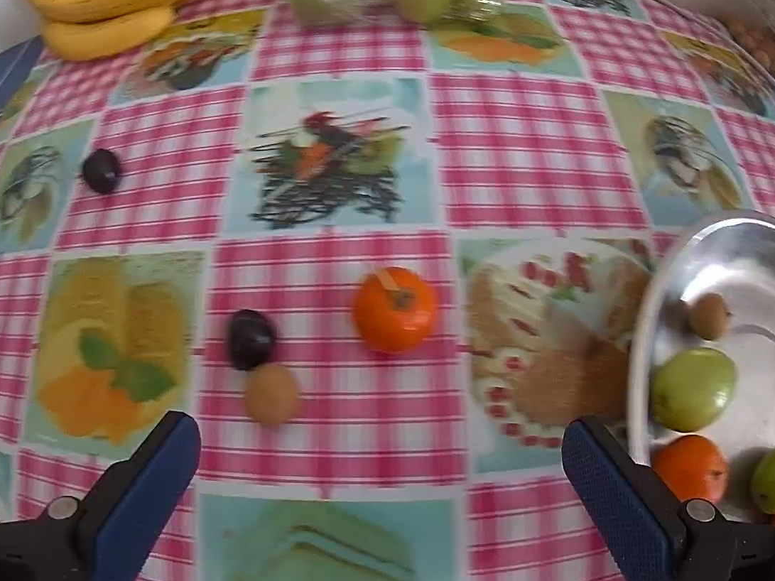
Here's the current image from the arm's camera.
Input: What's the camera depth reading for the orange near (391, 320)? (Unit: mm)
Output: 173
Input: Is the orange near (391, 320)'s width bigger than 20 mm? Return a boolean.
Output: True
